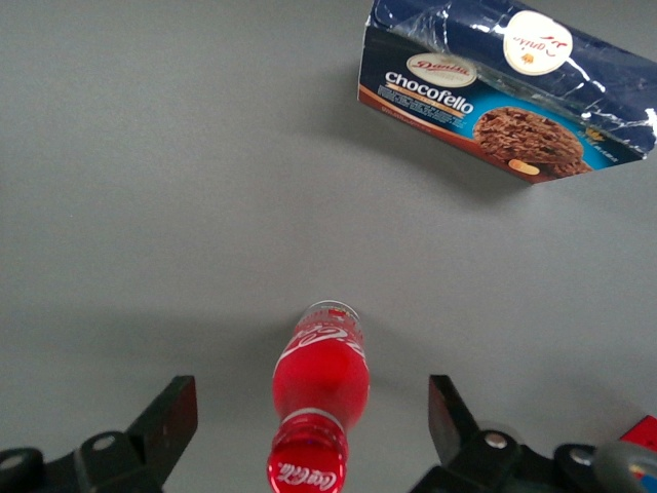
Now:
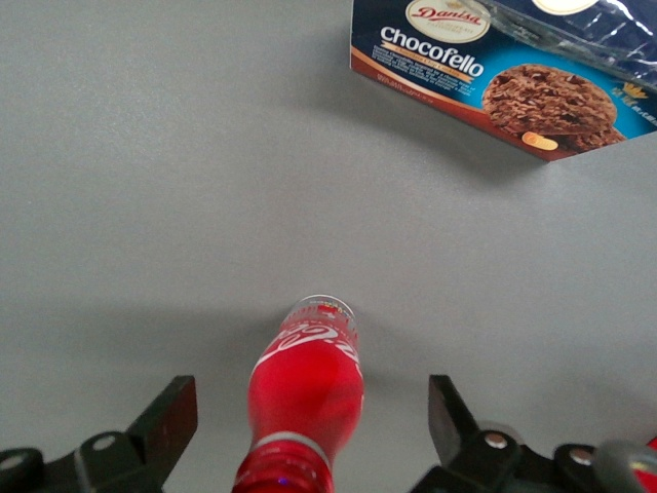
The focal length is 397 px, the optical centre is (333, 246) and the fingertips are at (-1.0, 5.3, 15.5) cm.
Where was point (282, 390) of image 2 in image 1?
[304, 378]
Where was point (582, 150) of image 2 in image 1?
[560, 176]
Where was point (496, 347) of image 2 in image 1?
[487, 349]
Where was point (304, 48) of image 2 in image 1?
[317, 82]
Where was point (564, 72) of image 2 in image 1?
[539, 115]
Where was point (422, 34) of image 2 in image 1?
[420, 79]
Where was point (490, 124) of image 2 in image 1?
[480, 152]
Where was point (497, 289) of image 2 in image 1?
[487, 296]
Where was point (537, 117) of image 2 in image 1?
[520, 148]
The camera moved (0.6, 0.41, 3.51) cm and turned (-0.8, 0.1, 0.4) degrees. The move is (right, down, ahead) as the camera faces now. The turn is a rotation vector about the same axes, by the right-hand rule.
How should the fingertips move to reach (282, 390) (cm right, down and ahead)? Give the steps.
In image 1: (304, 378)
Lens distortion: small
Corrected for the turn = (304, 378) rotated by (0.8, -0.1, -0.4) degrees = (304, 372)
Shift in x = 304 − 282 = 22 px
Pixels from centre = 304 − 333 = -29 px
Depth = (focal length × move right − pixels from centre × move ahead) ÷ shift = (397 × 0.6 − (-29) × 3.51) ÷ 22 = (238.2 − (-101.79)) ÷ 22 = 339.99 ÷ 22 = 15.5 cm
Right of the camera = (x − centre x) × depth ÷ focal length = (282 − 333) × 15.5 ÷ 397 = -2.0 cm
Down from the camera = (y − centre y) × depth ÷ focal length = (390 − 246) × 15.5 ÷ 397 = 5.6 cm
From the fingertips = (right, down, depth) − fingertips = (-2.0, 5.6, 15.5) − (-1.0, 5.3, 15.5) = (-1.0, 0.3, 0.0) cm
Is that point where the fingertips would close? yes
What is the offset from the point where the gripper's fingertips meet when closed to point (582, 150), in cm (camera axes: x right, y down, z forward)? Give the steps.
In image 1: (560, 176)
Lens distortion: small
Corrected for the turn = (560, 176) rotated by (0.8, -0.1, -0.4) degrees = (559, 169)
Shift in x = 559 − 582 = -23 px
Pixels from centre = 559 − 333 = 226 px
Depth = (focal length × move right − pixels from centre × move ahead) ÷ shift = (397 × 0.6 − 226 × 3.51) ÷ (-23) = (238.2 − 793.26) ÷ (-23) = -555.06 ÷ (-23) = 24.1 cm
Right of the camera ≈ 15.3 cm
Down from the camera ≈ -5.9 cm
From the fingertips = (right, down, depth) − fingertips = (15.3, -5.9, 24.1) − (-1.0, 5.3, 15.5) = (16.3, -11.2, 8.6) cm
Is that point where the fingertips would close? no
